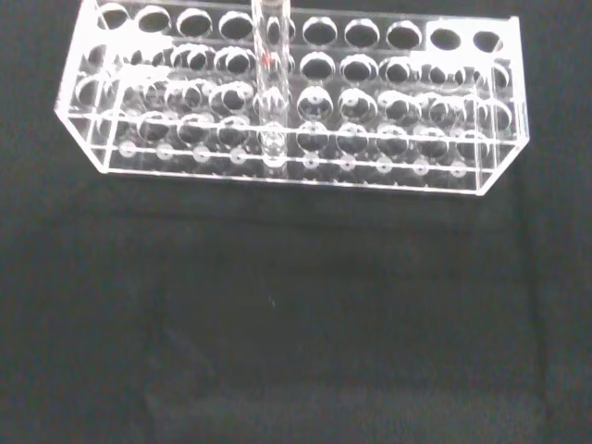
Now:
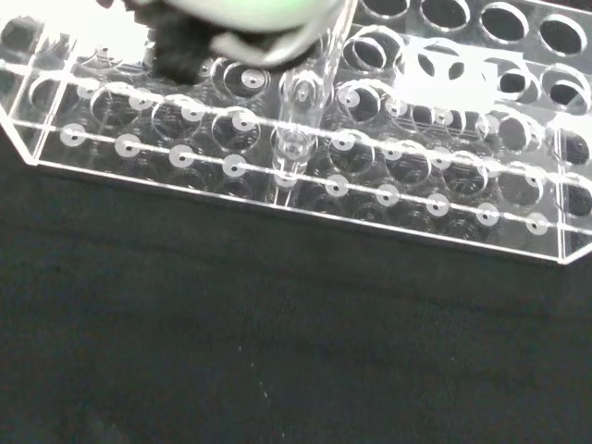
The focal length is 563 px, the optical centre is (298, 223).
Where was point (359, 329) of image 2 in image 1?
[335, 256]
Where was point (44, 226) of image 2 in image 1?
[119, 212]
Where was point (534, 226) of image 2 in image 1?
[457, 171]
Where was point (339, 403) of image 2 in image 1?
[325, 305]
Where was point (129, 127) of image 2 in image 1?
[164, 139]
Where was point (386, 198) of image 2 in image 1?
[346, 165]
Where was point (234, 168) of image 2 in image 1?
[238, 158]
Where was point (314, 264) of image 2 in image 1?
[301, 216]
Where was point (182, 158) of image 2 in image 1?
[202, 156]
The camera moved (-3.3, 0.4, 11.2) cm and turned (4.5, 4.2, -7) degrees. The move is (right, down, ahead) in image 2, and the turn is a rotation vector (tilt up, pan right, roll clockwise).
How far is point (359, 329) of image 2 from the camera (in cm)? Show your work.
In image 1: (335, 256)
Lens distortion: small
With the camera's turn undone = (335, 256) rotated by (-4.5, -4.2, 7) degrees = (287, 302)
Shift in x = 287 - 359 = -72 px
Pixels from centre = 287 - 298 = -11 px
Depth = (focal length · move right - pixels from centre · move ahead) / shift = (563 · (-3.3) - (-11) · 11.2) / (-72) = (-1857.9 - (-123.2)) / (-72) = -1734.7 / (-72) = 24.1 cm
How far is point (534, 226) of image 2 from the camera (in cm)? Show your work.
In image 1: (457, 171)
Lens distortion: small
With the camera's turn undone = (457, 171) rotated by (-4.5, -4.2, 7) degrees = (415, 233)
Shift in x = 415 - 534 = -119 px
Pixels from centre = 415 - 298 = 117 px
Depth = (focal length · move right - pixels from centre · move ahead) / shift = (563 · (-3.3) - 117 · 11.2) / (-119) = (-1857.9 - 1310.4) / (-119) = -3168.3 / (-119) = 26.6 cm
